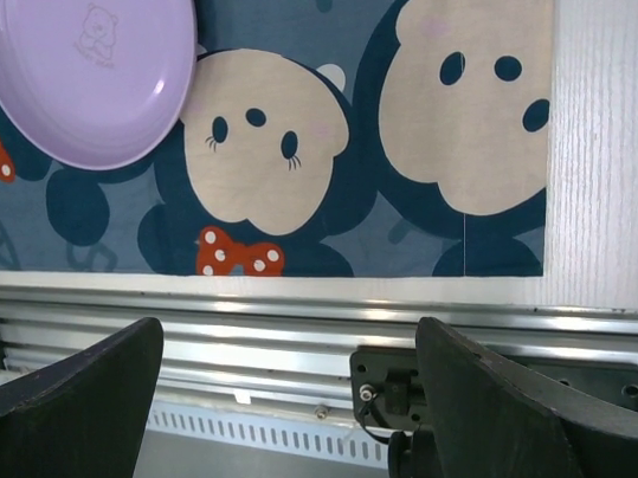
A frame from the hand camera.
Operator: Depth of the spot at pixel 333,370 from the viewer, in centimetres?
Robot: 38.0 centimetres.
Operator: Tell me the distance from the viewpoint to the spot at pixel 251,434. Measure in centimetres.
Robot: 42.7 centimetres.
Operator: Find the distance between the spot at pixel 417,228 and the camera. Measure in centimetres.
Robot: 32.1 centimetres.
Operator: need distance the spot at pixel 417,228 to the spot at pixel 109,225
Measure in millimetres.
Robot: 265 millimetres.
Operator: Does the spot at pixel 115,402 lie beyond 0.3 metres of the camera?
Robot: No.
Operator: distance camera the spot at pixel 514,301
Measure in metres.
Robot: 0.318 metres.
